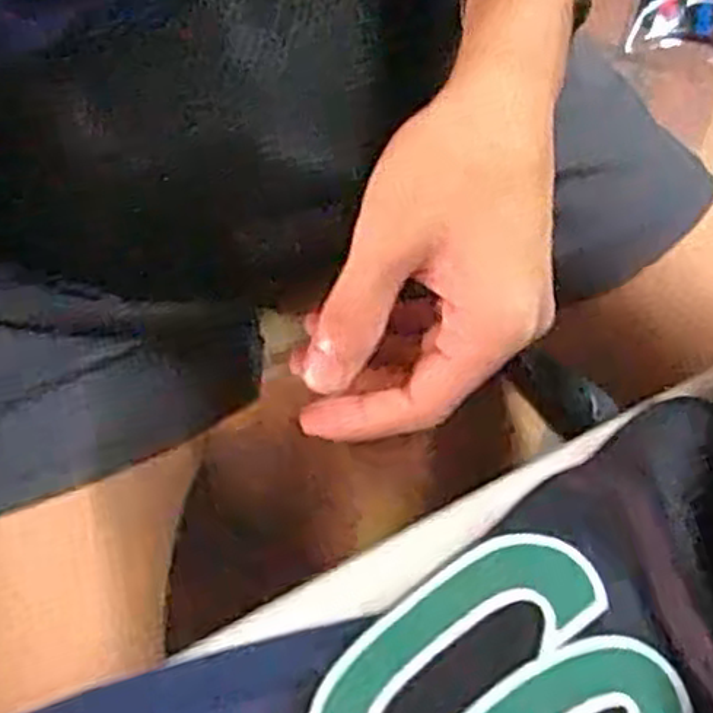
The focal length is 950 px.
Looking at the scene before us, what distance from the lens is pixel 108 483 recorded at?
45.6cm

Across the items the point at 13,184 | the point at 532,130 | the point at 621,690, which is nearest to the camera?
the point at 621,690

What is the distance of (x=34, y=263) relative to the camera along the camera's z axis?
0.440m

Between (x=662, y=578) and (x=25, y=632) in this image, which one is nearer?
(x=662, y=578)

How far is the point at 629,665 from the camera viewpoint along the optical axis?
26.8 cm

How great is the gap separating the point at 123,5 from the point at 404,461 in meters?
0.616

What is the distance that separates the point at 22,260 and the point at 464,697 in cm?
28.0

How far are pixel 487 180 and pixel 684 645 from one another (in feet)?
0.514

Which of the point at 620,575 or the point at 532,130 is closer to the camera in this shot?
the point at 620,575

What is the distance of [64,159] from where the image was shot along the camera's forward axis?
41.4 centimetres

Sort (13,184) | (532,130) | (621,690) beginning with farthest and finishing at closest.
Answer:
(13,184) → (532,130) → (621,690)

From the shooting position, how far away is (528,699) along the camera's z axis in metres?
0.270

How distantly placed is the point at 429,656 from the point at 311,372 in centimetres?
10.9

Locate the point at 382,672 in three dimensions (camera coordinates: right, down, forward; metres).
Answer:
(0.009, 0.087, 0.279)

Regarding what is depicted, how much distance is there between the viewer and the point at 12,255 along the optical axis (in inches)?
17.29

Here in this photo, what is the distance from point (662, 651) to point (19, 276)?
315 mm

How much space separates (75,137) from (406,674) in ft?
0.843

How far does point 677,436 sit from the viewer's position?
0.942ft

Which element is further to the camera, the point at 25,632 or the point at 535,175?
the point at 25,632

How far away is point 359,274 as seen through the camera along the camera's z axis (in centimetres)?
33.4

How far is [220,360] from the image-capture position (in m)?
0.507

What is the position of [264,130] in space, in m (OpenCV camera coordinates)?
(-0.038, -0.096, 0.398)

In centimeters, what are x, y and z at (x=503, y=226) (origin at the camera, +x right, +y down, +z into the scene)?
(5.1, -4.5, 32.3)
